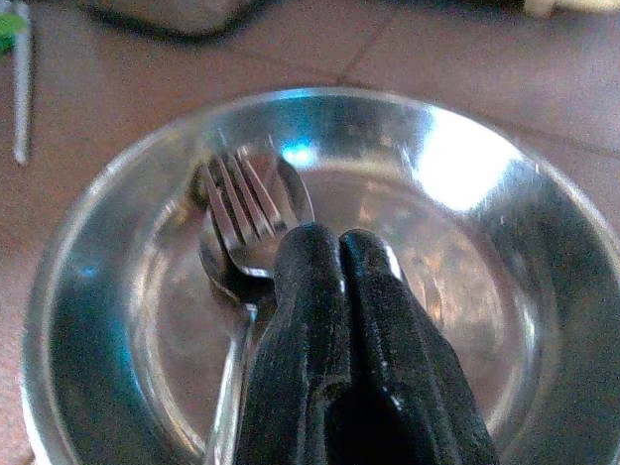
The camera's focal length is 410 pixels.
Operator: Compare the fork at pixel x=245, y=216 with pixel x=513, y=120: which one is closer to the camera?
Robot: fork at pixel x=245, y=216
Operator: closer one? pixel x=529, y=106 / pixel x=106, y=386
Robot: pixel x=106, y=386
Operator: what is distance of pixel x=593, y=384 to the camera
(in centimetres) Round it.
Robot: 11
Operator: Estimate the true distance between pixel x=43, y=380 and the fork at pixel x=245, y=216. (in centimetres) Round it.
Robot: 7
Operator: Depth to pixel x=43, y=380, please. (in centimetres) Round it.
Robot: 10
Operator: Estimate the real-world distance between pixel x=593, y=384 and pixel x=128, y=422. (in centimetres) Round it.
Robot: 13
